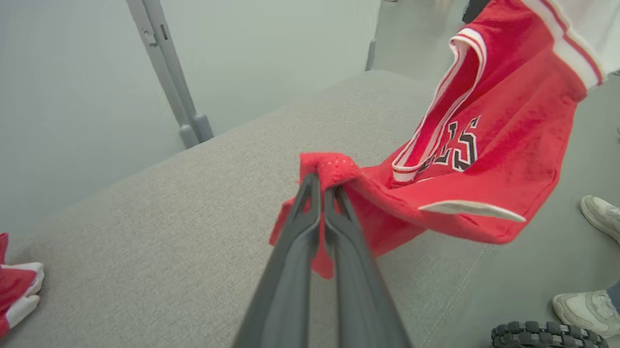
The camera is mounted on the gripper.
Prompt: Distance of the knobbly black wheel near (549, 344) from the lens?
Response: about 0.428 m

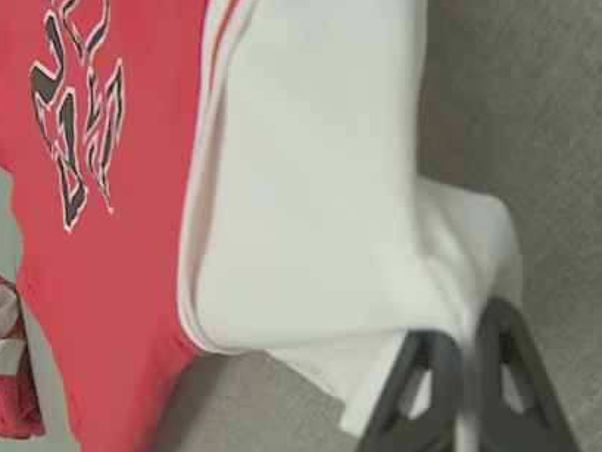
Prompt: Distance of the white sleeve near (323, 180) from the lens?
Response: about 0.129 m

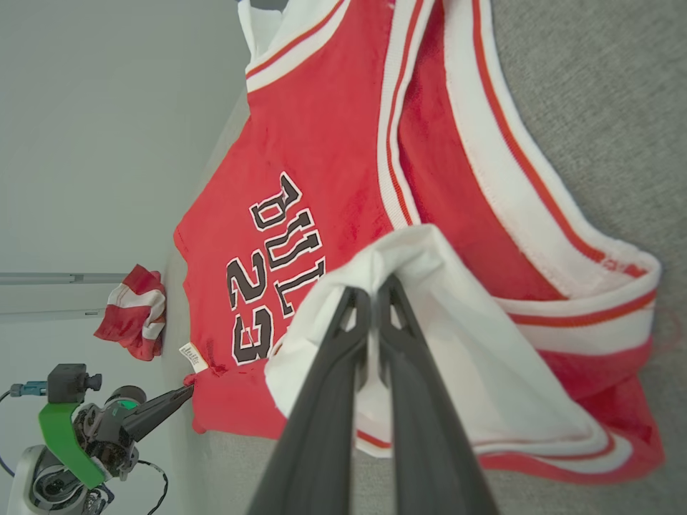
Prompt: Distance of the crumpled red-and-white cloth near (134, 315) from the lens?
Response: about 0.556 m

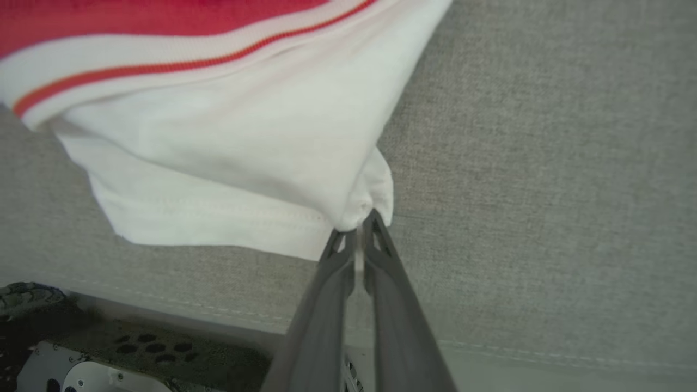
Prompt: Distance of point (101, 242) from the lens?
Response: about 0.108 m

